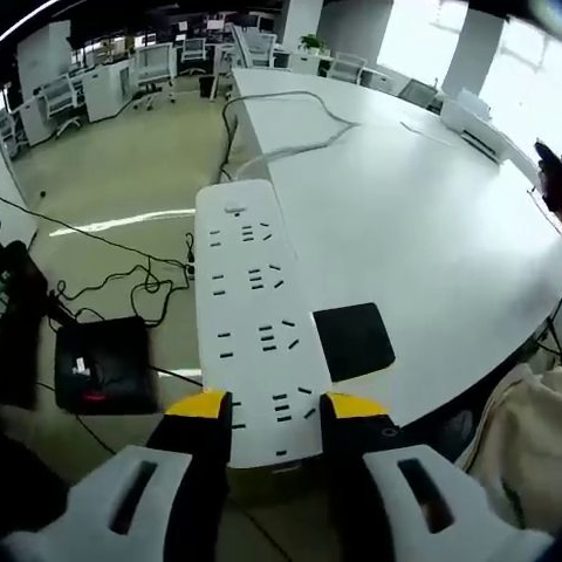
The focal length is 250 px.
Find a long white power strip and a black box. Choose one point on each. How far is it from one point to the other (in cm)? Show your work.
Long white power strip: pixel (253, 316), depth ~ 15.0 cm
Black box: pixel (103, 365), depth ~ 70.4 cm
Difference in the image plane ~ 67.1 cm
Depth difference = 70.4 - 15.0 = 55.4 cm
Total distance = sqrt(difference in the image plane**2 + depth difference**2) = sqrt(67.1**2 + 55.4**2) = 87.0 cm
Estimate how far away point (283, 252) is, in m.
0.178
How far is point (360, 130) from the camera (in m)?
0.406
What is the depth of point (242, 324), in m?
0.147
